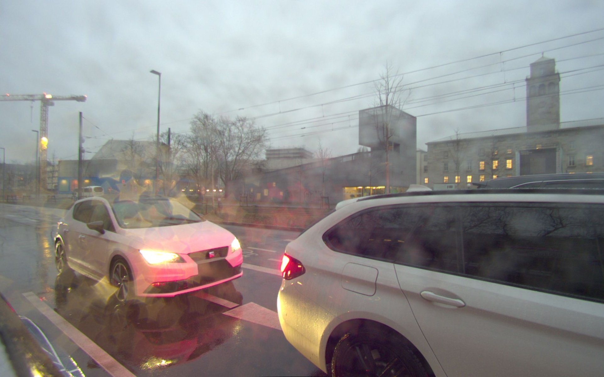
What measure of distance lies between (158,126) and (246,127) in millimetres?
61175

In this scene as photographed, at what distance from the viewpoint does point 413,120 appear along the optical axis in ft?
159

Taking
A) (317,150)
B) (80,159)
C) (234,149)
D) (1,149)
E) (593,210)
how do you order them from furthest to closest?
(234,149) → (1,149) → (80,159) → (317,150) → (593,210)

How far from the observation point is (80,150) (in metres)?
33.6

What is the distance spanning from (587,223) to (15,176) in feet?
217

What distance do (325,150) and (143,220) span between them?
21152 mm

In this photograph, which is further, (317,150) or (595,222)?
(317,150)

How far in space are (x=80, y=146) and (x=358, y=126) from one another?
34481 mm

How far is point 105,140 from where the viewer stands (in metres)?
35.8

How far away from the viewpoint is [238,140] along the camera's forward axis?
77.0 metres

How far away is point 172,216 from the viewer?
635cm

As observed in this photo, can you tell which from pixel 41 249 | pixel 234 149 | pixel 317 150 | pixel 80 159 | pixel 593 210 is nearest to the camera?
pixel 593 210

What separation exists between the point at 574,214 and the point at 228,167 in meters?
75.6

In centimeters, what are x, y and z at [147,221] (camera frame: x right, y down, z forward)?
(-281, 63, 589)

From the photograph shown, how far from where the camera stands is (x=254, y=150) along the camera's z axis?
3143 inches

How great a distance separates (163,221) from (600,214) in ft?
20.4

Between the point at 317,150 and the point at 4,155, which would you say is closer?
the point at 317,150

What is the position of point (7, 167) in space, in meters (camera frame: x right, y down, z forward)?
(-45.13, -3.03, 48.88)

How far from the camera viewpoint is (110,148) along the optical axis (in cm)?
3616

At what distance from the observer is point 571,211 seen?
1573 mm

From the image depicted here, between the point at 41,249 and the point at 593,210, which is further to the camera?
the point at 41,249

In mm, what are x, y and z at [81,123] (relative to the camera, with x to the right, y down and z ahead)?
(-23214, -6659, 33702)

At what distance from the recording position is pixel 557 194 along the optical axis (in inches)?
61.6
